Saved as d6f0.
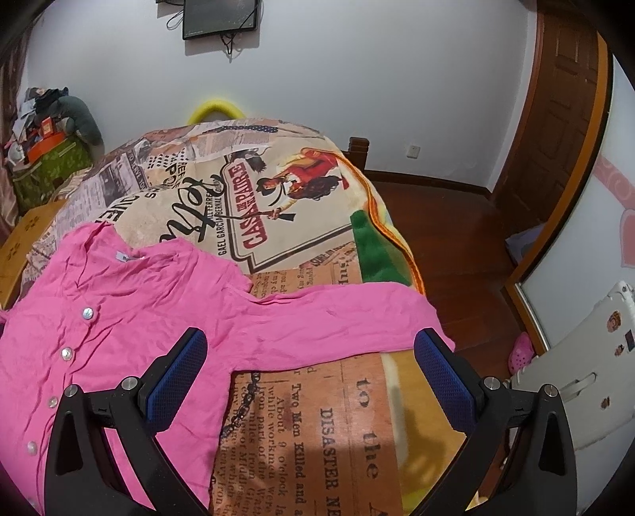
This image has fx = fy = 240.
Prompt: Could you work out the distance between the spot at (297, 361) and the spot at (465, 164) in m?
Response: ~2.025 meters.

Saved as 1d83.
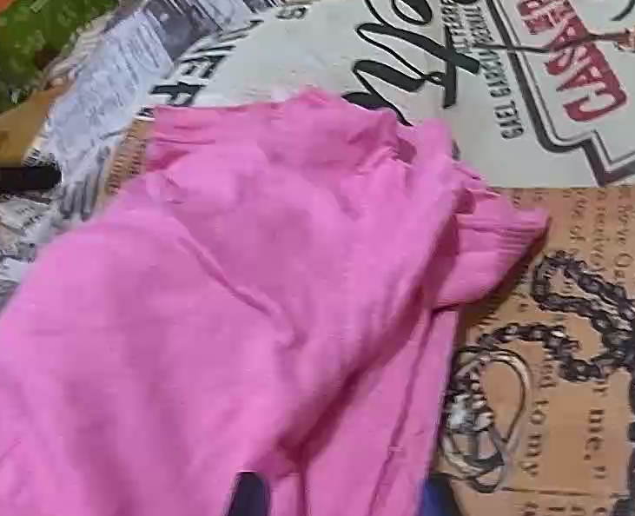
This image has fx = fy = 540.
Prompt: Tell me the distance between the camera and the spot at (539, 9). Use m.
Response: ~0.344 meters.

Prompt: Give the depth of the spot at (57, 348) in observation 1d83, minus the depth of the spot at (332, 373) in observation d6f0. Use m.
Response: -0.024 meters.

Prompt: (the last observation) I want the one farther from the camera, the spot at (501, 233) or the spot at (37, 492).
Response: The spot at (501, 233).

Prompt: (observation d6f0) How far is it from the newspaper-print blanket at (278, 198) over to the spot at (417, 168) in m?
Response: ~1.544 meters.

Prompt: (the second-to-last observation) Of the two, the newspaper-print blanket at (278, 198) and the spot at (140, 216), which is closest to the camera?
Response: The spot at (140, 216).

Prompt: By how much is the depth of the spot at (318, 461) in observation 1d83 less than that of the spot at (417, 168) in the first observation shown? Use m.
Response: 1.415 meters.

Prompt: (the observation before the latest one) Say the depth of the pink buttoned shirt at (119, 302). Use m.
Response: ~0.224 meters.

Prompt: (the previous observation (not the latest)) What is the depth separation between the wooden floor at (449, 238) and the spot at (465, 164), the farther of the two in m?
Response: ~0.311 meters.

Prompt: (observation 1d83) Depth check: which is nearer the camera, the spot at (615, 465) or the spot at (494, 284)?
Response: The spot at (615, 465).

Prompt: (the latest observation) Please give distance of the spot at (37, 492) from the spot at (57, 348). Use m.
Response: ~0.047 meters.

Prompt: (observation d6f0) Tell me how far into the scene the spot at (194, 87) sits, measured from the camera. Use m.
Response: ~1.011 meters.

